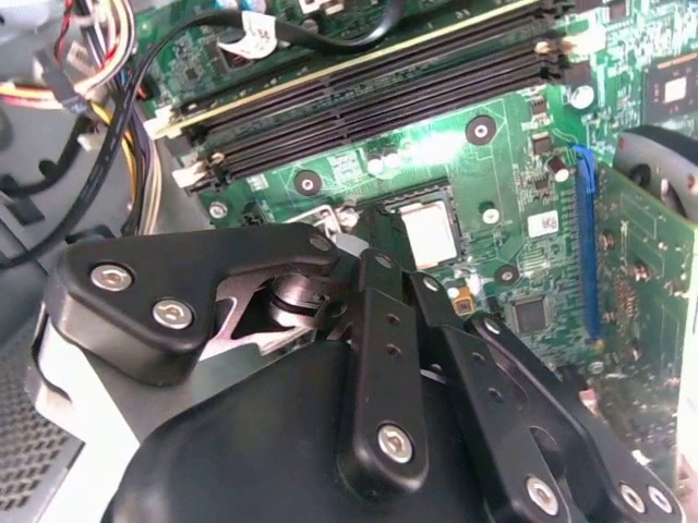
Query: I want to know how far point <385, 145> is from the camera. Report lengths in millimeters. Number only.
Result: 177
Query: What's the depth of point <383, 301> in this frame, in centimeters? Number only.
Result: 9.7
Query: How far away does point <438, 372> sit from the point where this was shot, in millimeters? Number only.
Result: 94
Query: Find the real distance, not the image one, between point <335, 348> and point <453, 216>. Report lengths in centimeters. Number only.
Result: 12.1
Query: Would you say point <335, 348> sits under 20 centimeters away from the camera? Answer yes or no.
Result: Yes
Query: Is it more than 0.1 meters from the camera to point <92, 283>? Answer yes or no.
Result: No
